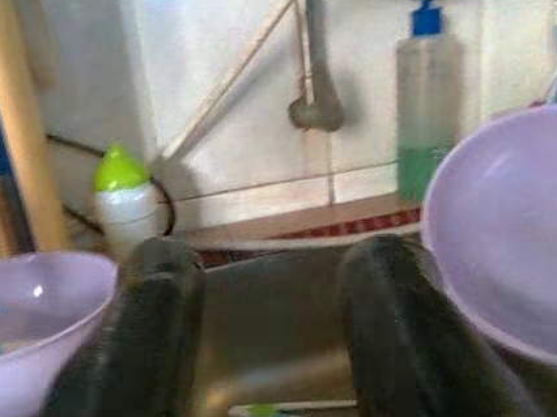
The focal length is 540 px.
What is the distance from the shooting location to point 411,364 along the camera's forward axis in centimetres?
6.6

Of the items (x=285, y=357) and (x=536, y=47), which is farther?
(x=536, y=47)

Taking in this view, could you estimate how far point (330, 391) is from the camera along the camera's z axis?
1.681 ft

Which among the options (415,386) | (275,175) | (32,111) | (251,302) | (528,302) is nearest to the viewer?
(415,386)

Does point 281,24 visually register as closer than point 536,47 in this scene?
Yes

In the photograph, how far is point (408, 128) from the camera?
0.575m

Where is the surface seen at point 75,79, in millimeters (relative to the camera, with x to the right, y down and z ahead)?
(-193, -123, 494)

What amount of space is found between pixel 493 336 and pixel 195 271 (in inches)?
8.89

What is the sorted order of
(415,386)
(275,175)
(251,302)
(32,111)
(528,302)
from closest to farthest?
(415,386)
(528,302)
(32,111)
(251,302)
(275,175)

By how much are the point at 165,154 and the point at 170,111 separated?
0.043 m

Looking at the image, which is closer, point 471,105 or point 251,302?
point 251,302

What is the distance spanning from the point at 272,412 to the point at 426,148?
31.2 cm

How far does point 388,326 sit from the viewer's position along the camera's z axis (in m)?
0.074

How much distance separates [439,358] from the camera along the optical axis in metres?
0.065

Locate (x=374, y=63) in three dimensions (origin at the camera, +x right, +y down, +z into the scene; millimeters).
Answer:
(103, -156, 591)

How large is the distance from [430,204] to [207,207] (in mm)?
299

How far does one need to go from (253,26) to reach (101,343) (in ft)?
1.679

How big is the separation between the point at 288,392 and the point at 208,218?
197mm

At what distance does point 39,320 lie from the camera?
0.318 m

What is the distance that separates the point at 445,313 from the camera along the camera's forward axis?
0.073 m

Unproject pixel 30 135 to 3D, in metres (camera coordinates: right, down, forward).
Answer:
(-0.174, -0.052, 0.360)

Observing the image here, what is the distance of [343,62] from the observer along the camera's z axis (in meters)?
0.579

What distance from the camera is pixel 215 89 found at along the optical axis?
1.721 feet
